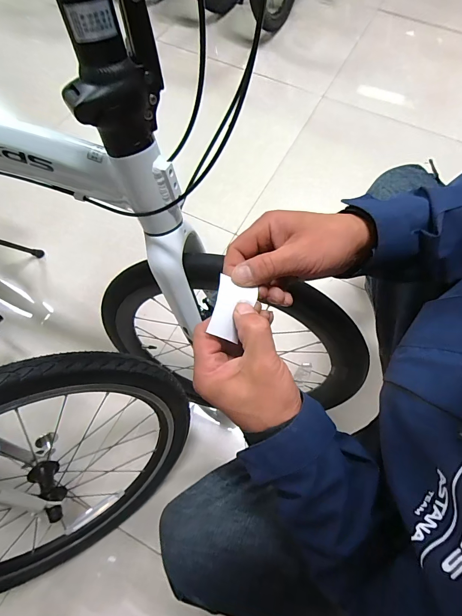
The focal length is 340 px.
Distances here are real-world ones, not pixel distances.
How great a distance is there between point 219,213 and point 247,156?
28.4 centimetres

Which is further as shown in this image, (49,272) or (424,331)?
(49,272)

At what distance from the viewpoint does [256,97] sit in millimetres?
1276

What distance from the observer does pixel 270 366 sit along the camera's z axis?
0.897 feet

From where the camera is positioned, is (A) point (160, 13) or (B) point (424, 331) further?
(A) point (160, 13)

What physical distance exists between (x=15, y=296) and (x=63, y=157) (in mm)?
659

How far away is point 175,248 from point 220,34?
4.895 feet

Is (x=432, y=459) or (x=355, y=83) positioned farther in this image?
(x=355, y=83)

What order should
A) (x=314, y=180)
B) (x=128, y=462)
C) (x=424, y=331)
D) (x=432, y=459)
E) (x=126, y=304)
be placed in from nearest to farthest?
(x=432, y=459), (x=424, y=331), (x=126, y=304), (x=128, y=462), (x=314, y=180)

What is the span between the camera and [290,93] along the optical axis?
1.31 m

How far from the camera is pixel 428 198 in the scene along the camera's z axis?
0.34 metres

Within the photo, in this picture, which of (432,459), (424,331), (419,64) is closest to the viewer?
(432,459)

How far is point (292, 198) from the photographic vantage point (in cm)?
109.6

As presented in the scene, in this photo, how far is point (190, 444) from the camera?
73.9 centimetres

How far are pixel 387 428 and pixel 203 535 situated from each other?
0.26m

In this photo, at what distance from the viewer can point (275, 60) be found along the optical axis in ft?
4.48

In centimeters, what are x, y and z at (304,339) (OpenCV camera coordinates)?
(11.3, 4.8, 52.0)

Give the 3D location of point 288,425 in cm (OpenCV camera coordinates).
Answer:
(4.5, 9.3, 26.8)

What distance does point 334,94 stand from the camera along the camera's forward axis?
132.1 cm

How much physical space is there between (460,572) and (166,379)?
39.8 cm

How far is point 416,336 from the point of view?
311 millimetres

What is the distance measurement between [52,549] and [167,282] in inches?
21.31

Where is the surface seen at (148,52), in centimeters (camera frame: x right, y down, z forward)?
(-6.9, -21.1, 27.9)
